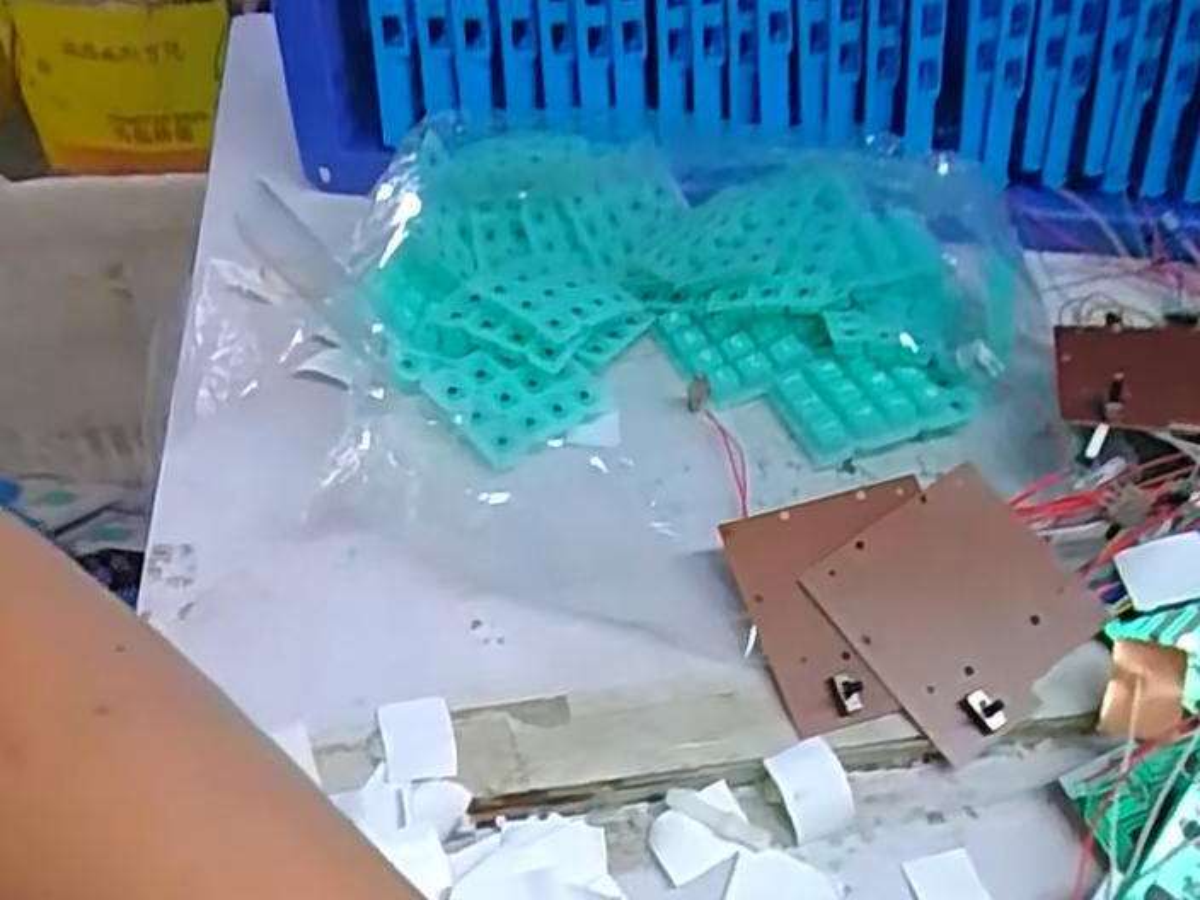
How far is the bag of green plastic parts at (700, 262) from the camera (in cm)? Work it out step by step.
Edge pixels: (356, 289), (1017, 306)
Actual span ≈ 26.9 cm
Span in pixels = √((1017 - 356)² + (306 - 289)²) = 661 px
Focal length ≈ 1090 px
Distance = focal length · actual span / span in pixels = 1090 · 26.9 / 661 = 44.4 cm
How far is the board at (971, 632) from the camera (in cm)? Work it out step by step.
Edge pixels: (865, 528), (1025, 717)
Actual span ≈ 7.9 cm
Span in pixels = √((1025 - 865)² + (717 - 528)²) = 248 px
Distance = focal length · actual span / span in pixels = 1090 · 7.9 / 248 = 34.7 cm
